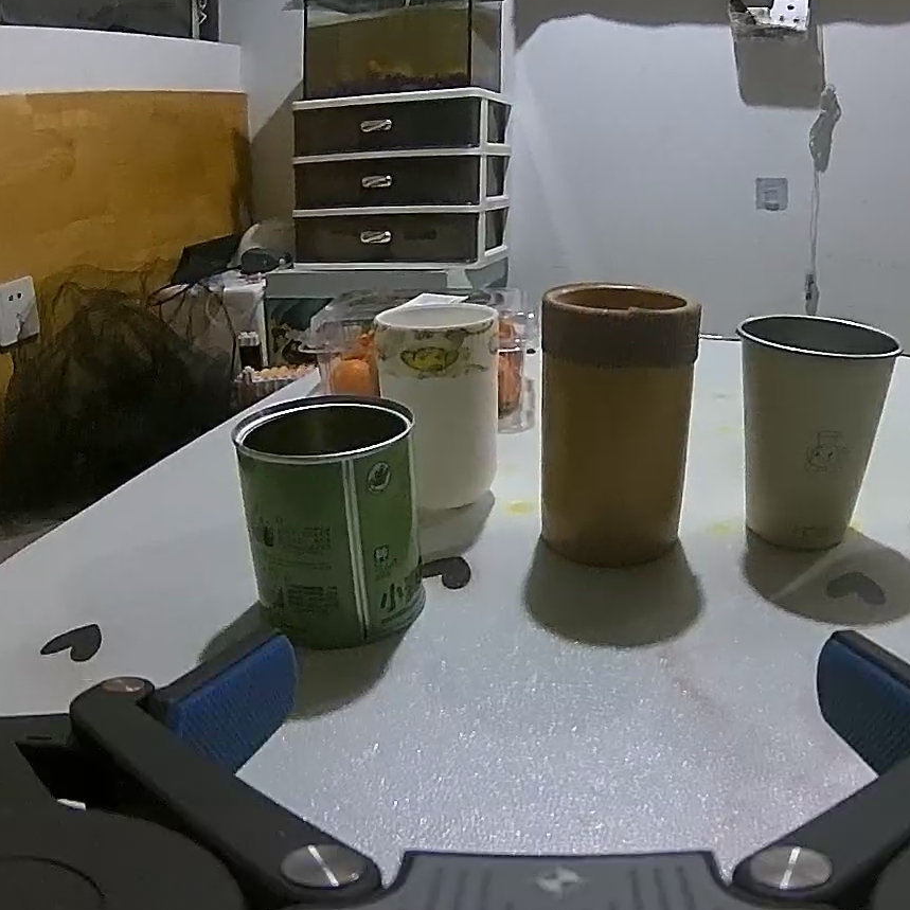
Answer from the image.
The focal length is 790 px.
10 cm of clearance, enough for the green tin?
Yes
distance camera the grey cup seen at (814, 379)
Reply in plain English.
33.9 cm.
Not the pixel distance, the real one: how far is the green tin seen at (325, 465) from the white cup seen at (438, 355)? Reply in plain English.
Straight line: 11.7 cm.
